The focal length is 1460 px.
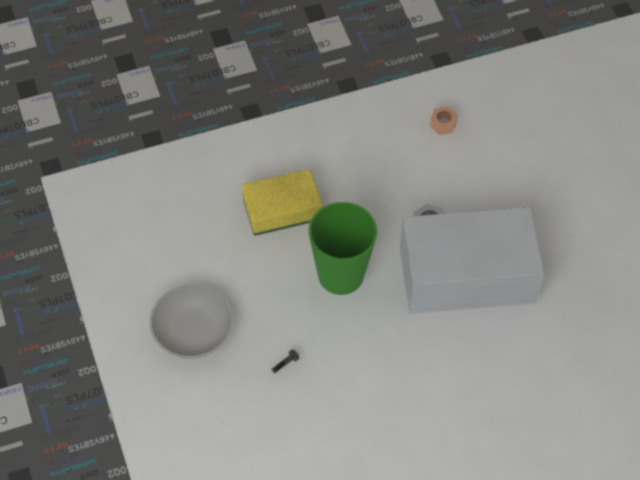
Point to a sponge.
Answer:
[281, 201]

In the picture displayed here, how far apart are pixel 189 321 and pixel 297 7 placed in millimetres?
1435

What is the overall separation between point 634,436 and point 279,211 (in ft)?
1.652

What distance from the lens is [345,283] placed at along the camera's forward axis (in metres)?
1.750

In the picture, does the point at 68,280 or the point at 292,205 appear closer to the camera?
the point at 292,205

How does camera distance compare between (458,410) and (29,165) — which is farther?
(29,165)

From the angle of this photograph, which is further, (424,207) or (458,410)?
(424,207)

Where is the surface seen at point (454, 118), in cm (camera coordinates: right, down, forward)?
(17.5, -15.8, 190.2)

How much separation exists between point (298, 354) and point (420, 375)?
0.147 metres

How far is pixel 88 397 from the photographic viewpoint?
8.505ft

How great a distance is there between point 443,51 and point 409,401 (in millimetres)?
1427

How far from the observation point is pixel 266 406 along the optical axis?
1.705 m

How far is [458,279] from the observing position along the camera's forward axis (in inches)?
67.42

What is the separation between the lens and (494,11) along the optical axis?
10.047ft

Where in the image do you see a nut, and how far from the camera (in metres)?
[445,114], 1.915 metres

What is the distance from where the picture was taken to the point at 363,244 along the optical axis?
1.765 meters

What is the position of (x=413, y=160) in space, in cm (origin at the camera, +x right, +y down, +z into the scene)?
(12.1, -10.3, 188.7)

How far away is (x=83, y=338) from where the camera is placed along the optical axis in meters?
2.653

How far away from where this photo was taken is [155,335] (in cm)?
172.4
